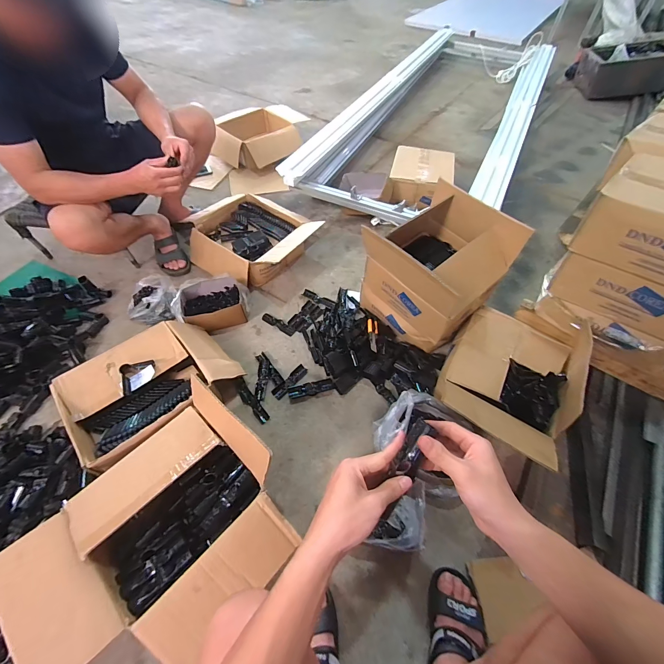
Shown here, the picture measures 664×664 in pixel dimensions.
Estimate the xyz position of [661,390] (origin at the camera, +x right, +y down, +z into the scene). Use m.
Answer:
(0.905, 0.160, 0.886)

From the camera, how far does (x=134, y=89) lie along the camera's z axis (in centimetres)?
105.8

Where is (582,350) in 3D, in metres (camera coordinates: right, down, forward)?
(0.623, 0.046, 0.802)

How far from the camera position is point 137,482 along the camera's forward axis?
689 mm

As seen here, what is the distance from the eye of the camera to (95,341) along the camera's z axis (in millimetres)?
1084

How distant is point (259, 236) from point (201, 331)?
44.1 cm

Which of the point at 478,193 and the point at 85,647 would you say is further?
the point at 478,193

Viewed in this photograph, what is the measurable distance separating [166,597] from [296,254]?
3.532 ft

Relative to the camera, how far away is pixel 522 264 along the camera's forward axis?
1.39 metres

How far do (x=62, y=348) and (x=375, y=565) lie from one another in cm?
107.3

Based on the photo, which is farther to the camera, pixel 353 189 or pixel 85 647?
pixel 353 189

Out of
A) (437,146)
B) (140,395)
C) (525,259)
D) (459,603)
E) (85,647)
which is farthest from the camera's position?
(437,146)

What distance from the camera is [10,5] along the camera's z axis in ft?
2.29

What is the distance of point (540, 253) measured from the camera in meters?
1.41

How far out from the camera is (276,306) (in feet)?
3.83

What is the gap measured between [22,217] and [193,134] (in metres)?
0.66

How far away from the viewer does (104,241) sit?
97.2cm

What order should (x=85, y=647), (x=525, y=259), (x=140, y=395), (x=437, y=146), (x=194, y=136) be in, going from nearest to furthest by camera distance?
(x=85, y=647), (x=140, y=395), (x=194, y=136), (x=525, y=259), (x=437, y=146)

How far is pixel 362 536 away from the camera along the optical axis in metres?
0.34

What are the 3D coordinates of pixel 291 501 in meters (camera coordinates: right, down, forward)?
(-0.106, 0.439, 0.835)

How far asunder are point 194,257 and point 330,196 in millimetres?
603

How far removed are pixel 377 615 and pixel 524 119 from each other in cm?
209.8

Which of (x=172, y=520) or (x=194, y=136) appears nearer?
(x=172, y=520)
